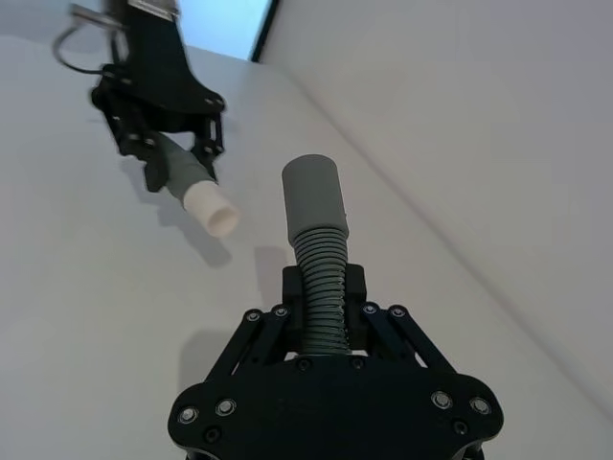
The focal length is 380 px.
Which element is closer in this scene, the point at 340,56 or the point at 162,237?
the point at 162,237

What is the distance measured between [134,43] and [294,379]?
26.2 centimetres

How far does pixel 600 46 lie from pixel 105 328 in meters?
0.602

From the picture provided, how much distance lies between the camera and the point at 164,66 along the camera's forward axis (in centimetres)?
27.0

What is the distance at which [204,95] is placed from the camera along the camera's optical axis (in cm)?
28.2

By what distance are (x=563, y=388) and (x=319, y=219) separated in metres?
0.477

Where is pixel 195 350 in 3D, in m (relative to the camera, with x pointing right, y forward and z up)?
(-0.076, 0.255, -0.082)

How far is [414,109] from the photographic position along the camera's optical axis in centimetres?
65.4

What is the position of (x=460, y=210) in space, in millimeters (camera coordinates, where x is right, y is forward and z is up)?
(248, 613, 32)

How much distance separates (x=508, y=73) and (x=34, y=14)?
2.127 feet

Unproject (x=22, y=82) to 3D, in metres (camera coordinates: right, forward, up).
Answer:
(-0.288, 0.376, 0.148)

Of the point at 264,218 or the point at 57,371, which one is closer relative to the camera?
the point at 57,371

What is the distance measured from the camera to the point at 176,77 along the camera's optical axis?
0.896ft

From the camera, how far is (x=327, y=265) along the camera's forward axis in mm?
171

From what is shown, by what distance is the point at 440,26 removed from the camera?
1.962 ft

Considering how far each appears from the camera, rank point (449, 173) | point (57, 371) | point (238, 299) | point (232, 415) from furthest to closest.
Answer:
point (449, 173)
point (238, 299)
point (57, 371)
point (232, 415)

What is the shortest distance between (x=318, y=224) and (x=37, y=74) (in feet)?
1.308

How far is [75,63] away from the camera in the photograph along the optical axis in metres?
0.449

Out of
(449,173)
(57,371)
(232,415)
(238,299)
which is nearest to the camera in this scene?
(232,415)

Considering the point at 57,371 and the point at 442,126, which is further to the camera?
the point at 442,126

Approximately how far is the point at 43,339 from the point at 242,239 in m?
0.176

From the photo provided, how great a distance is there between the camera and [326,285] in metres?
0.167

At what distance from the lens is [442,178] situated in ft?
2.063
